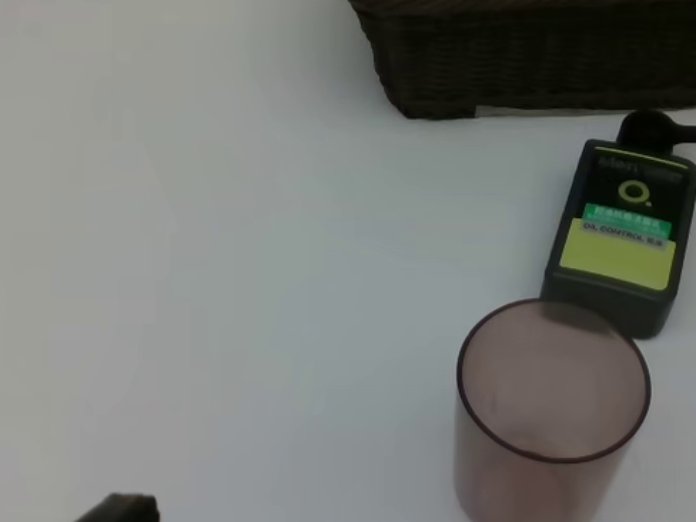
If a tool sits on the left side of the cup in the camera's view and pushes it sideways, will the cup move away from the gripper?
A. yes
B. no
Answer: A. yes
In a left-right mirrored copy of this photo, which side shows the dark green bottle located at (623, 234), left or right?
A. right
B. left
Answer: B. left
